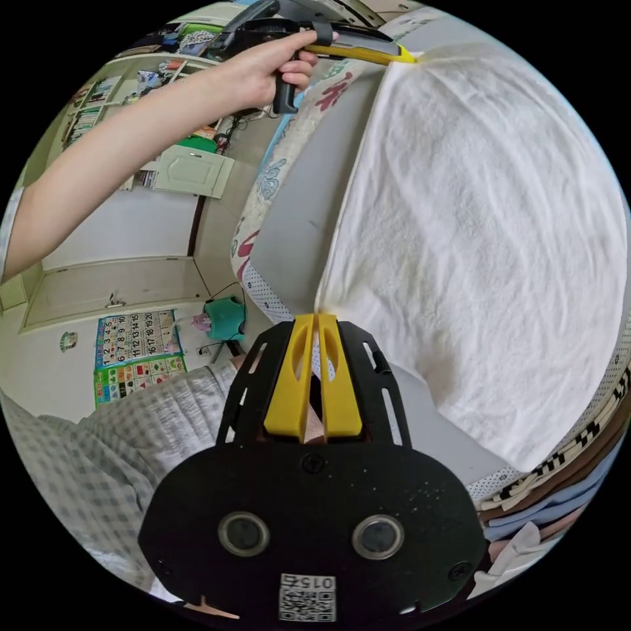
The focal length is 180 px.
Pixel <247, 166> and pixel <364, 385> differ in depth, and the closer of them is pixel <364, 385>.
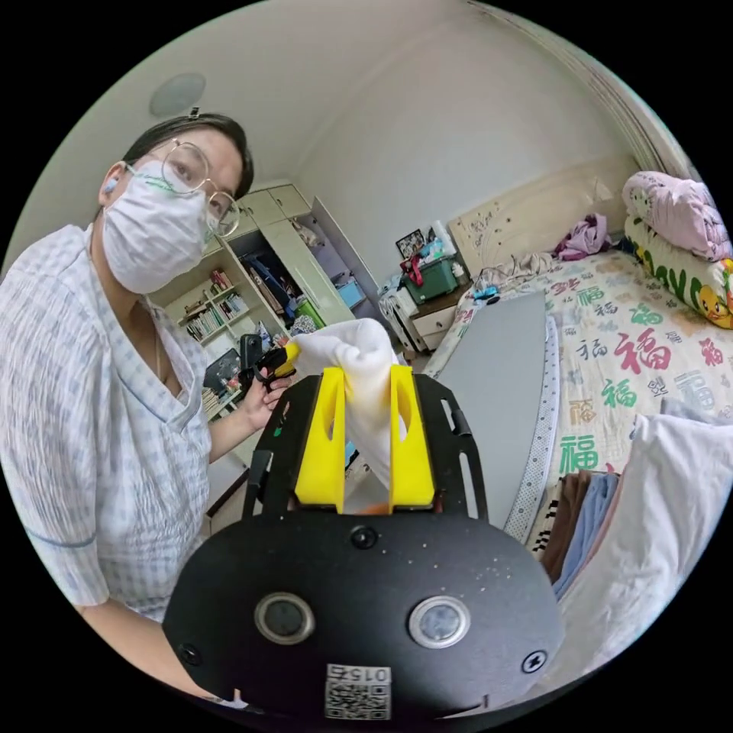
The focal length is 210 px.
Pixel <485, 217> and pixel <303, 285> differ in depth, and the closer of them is pixel <485, 217>.
